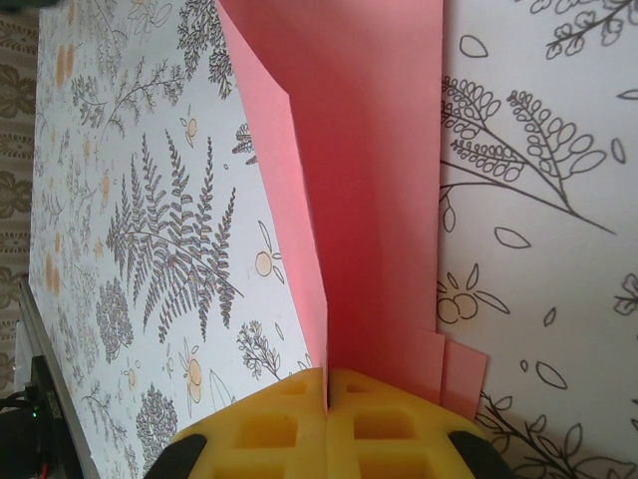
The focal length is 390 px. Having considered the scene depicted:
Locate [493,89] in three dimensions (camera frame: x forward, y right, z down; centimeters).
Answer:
(7.1, 3.2, -2.7)

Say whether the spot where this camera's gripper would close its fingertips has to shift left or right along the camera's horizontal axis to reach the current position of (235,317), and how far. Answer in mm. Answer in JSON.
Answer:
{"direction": "left", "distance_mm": 31}

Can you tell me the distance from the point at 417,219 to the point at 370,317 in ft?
0.081

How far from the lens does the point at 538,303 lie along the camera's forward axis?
2.58 inches

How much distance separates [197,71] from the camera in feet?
0.513

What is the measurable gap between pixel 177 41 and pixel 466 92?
14.5 cm

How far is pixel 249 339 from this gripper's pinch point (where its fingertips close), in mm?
44

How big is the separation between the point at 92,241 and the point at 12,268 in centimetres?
41.8

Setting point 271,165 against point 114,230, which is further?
point 114,230

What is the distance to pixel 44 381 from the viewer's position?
0.390 metres

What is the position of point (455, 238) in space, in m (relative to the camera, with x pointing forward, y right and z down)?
(0.077, 0.026, 0.000)

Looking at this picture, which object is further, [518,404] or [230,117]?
[230,117]

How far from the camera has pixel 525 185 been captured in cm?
6.7

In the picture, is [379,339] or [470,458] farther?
[379,339]

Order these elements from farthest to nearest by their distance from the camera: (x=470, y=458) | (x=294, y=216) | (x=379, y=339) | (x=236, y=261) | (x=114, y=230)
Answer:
(x=114, y=230), (x=236, y=261), (x=294, y=216), (x=379, y=339), (x=470, y=458)

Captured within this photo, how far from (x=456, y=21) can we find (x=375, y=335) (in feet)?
0.220

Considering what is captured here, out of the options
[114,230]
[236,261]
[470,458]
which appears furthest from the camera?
[114,230]

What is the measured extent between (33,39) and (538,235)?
2.191 ft

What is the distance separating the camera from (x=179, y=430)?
0.170 m

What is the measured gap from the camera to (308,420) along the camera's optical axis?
6.7 centimetres

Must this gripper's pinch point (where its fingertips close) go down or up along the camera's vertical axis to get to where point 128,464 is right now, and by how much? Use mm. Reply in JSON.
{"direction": "down", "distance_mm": 94}

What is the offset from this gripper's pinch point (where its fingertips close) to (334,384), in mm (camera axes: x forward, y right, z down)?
(-13, 1, -6)

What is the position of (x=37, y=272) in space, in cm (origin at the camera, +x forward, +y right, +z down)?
(46.0, -34.0, 4.0)

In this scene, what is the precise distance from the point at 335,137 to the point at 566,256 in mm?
56

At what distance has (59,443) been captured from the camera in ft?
1.061

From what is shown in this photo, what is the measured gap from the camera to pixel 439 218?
0.079 metres

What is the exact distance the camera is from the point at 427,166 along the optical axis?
0.259ft
